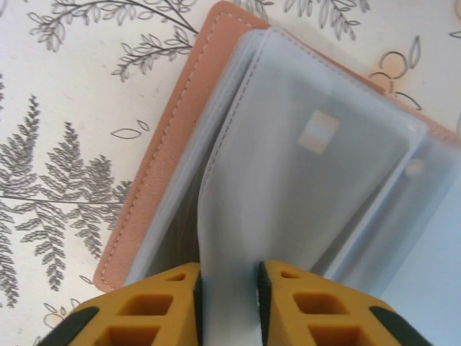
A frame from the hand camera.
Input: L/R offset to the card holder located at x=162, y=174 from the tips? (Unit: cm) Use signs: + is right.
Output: -2.3
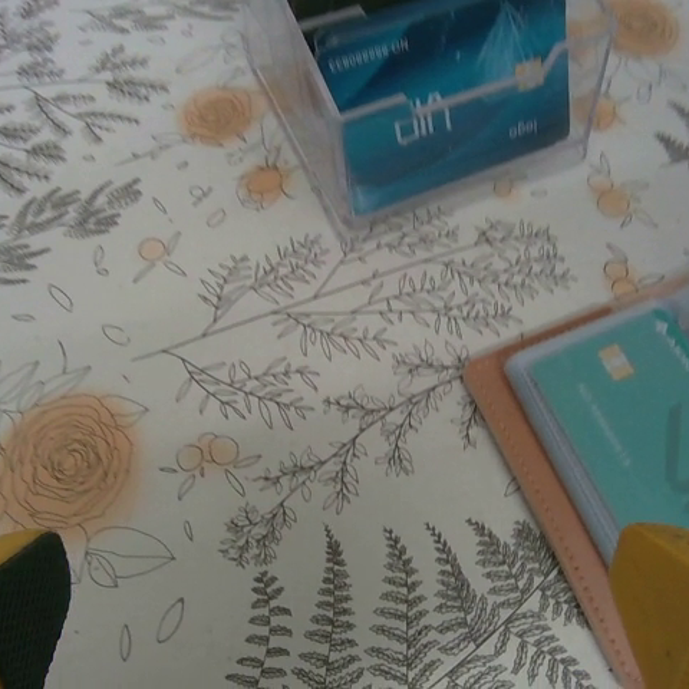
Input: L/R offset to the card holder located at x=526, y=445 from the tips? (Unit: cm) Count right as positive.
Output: +6.0
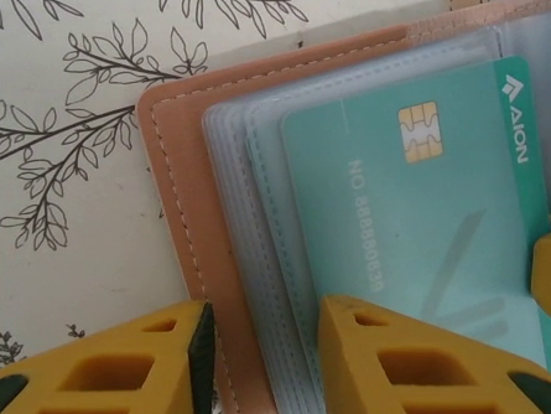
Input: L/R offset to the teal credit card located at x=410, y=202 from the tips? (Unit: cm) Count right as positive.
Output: +2.9
